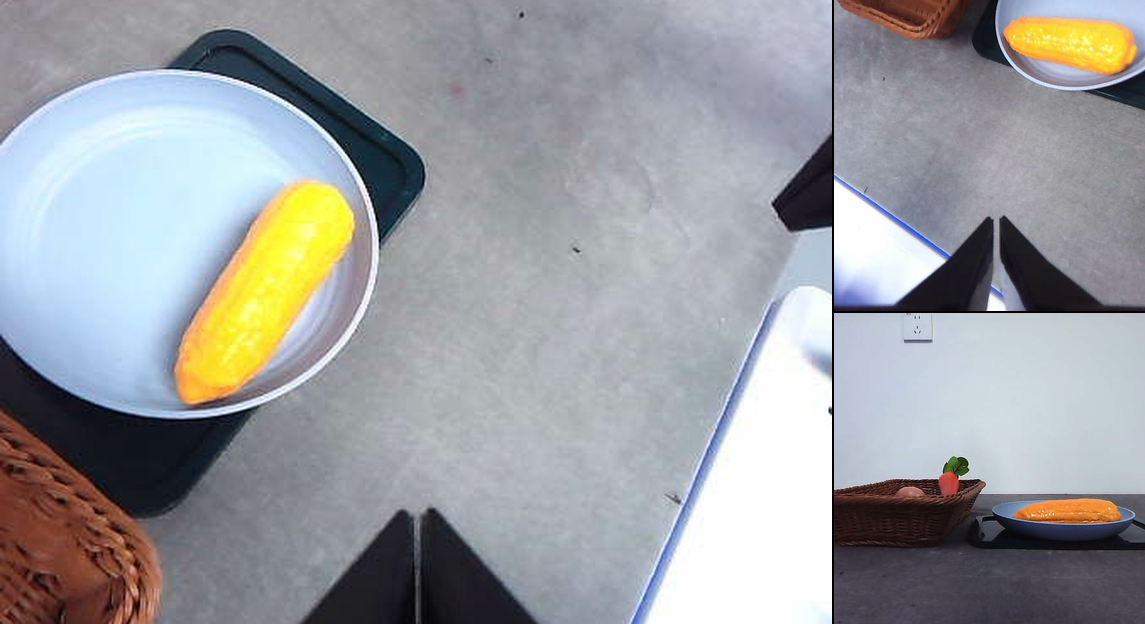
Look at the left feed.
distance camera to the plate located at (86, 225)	421 mm
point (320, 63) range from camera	514 mm
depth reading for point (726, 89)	590 mm
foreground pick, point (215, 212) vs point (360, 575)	point (360, 575)
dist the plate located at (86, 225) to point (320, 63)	189 mm
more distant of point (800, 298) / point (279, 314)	point (800, 298)
